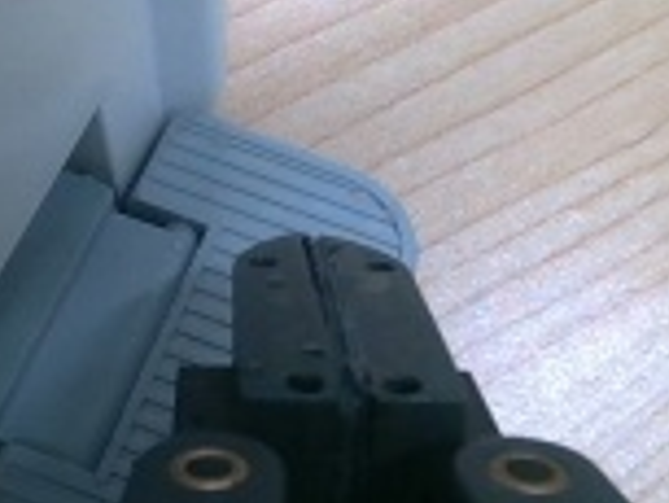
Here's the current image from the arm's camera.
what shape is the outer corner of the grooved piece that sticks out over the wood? it's rounded, curving round smoothly.
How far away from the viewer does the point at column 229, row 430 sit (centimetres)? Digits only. 7.9
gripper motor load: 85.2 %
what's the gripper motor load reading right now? the gripper motor load is at 85.2 %.
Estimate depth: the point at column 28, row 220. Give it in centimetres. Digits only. 10.7
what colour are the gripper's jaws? black
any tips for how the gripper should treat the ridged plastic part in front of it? go gently, don't scrape it
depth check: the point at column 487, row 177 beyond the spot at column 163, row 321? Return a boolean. True
